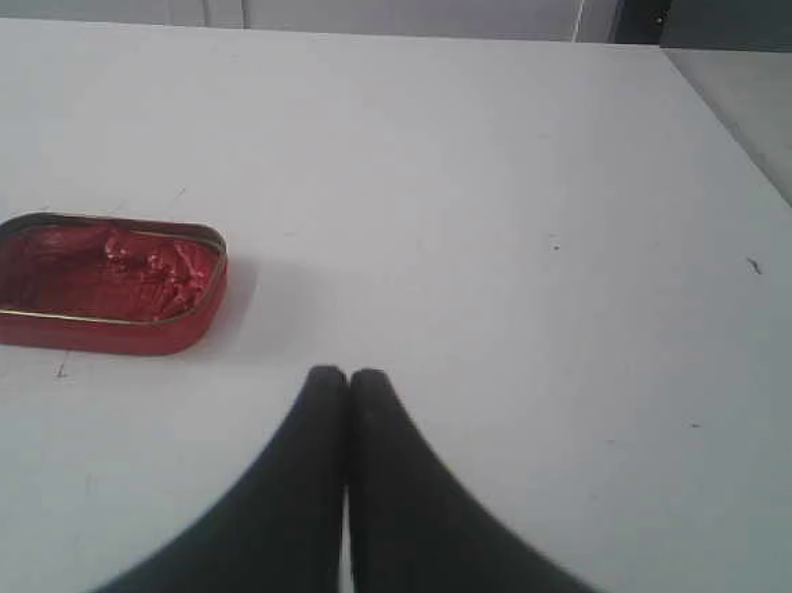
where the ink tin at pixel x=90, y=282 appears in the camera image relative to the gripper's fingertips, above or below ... Above.
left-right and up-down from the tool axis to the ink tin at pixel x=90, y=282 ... Left by 13 cm and down by 8 cm.
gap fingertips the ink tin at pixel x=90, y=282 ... 27 cm.
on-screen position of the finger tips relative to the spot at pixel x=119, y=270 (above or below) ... Below.
